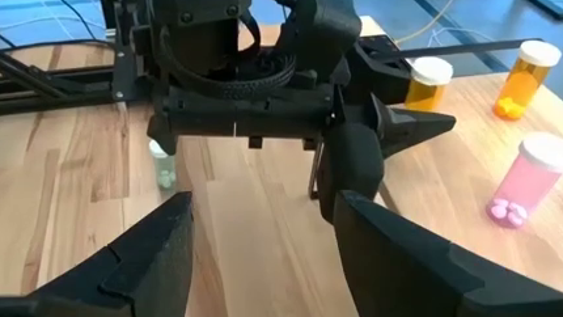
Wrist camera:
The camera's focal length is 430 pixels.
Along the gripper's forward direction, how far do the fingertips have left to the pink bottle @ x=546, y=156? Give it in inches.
Along the tool axis, the pink bottle @ x=546, y=156 sits beyond the tool tip by 4.8 in.
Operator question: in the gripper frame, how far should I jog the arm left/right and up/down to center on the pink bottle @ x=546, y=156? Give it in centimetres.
To center the pink bottle @ x=546, y=156 on the tool axis, the gripper moves 16.6 cm right and 3.9 cm down.
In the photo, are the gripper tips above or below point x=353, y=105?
In the photo, the gripper tips are below point x=353, y=105.
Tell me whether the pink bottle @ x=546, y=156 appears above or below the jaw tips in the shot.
In the shot, the pink bottle @ x=546, y=156 is above the jaw tips.
